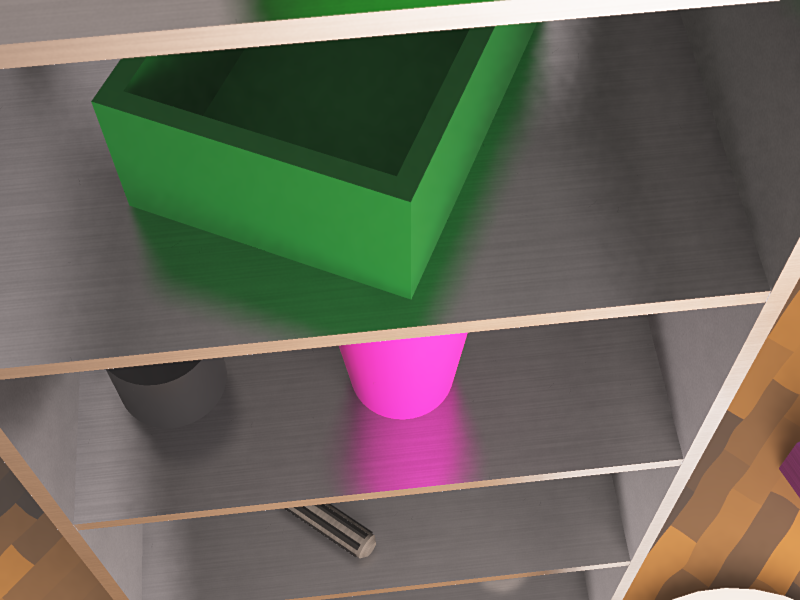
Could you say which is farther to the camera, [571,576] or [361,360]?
[571,576]

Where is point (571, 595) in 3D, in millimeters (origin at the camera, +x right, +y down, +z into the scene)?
(118, 203, 779)

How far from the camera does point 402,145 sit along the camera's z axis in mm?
420

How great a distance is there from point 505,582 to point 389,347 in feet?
1.27

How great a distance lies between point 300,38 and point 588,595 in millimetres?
599

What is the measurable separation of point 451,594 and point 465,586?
11 millimetres

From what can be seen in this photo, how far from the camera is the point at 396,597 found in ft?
2.56

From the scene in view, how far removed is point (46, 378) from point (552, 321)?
0.734 ft

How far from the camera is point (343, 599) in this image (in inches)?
30.66

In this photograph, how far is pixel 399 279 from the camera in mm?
381

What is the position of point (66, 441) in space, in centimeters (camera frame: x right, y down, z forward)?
(-14.8, 6.3, 50.4)

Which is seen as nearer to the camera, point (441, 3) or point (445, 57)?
point (441, 3)

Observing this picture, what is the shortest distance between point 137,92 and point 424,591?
0.50 metres

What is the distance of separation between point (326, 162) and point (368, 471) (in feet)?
0.67

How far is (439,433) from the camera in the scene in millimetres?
523

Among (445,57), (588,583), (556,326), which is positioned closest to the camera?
(445,57)

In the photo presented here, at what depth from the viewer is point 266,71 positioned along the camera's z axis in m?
0.44

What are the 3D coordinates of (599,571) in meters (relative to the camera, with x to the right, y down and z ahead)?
(0.129, 0.175, 0.732)

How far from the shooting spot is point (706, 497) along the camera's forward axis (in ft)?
2.70

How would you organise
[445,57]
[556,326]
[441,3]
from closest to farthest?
[441,3], [445,57], [556,326]

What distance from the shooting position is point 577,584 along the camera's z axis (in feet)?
2.57

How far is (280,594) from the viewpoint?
63.3 centimetres
